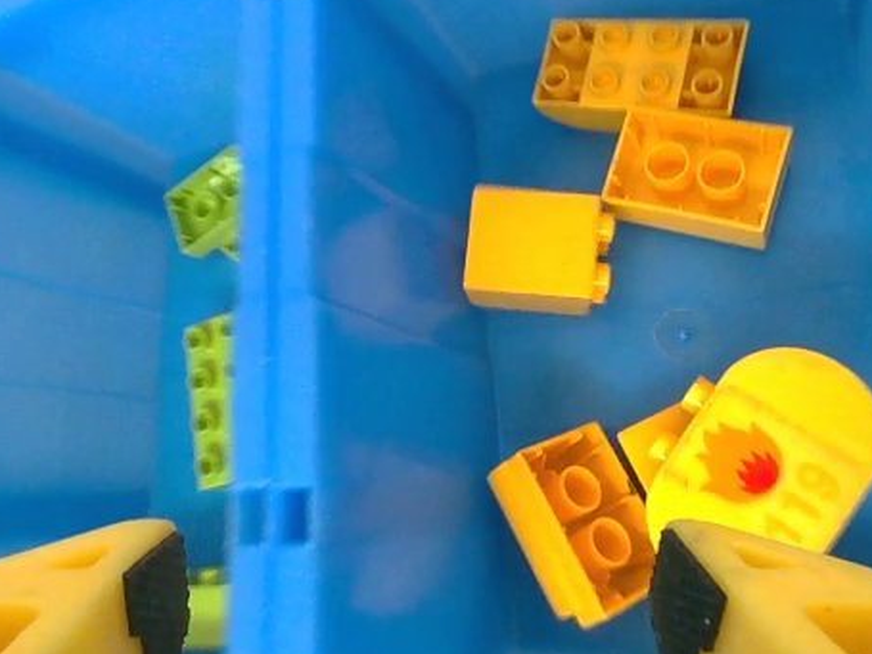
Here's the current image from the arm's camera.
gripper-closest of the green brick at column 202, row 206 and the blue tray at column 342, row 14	blue tray
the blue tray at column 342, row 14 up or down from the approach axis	up
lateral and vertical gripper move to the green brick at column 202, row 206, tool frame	3.6 inches to the left, 1.7 inches down
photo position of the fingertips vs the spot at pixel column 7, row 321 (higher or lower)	lower
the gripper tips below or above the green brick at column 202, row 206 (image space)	below
